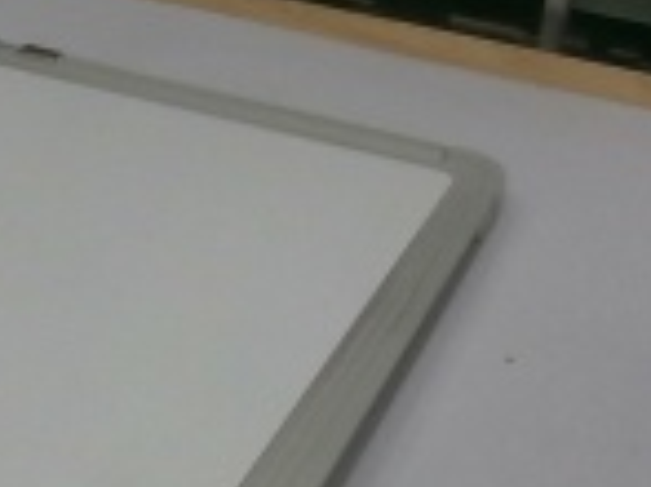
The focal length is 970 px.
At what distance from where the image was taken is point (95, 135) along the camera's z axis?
35.4 cm

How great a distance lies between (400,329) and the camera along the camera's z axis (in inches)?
10.33

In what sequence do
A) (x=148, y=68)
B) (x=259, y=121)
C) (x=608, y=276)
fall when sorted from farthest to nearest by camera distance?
(x=148, y=68) > (x=259, y=121) > (x=608, y=276)

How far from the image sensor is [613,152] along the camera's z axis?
0.385 meters

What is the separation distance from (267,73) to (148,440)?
9.39 inches

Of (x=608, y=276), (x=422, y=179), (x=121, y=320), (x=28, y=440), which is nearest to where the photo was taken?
(x=28, y=440)

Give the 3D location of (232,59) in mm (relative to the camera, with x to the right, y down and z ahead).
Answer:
(-41, -81, 440)

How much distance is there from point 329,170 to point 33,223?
10.2cm

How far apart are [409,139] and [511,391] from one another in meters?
0.133

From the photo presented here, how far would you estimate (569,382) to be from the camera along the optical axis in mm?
259

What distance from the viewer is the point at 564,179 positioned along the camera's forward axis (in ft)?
1.189

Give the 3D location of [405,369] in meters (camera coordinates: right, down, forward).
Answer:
(0.022, 0.034, 0.259)

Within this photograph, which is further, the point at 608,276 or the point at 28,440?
the point at 608,276

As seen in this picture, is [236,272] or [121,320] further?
[236,272]

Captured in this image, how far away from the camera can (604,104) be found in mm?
425

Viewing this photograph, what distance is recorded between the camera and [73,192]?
0.319 metres

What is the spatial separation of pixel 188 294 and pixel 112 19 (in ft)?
0.790

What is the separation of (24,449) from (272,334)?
0.239 ft

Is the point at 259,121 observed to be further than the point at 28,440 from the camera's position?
Yes

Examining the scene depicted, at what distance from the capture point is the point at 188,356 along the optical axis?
0.823ft

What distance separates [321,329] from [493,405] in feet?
0.168

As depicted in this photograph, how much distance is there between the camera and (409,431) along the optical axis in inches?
9.40

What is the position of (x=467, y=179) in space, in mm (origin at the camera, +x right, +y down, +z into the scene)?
(49, -22, 336)
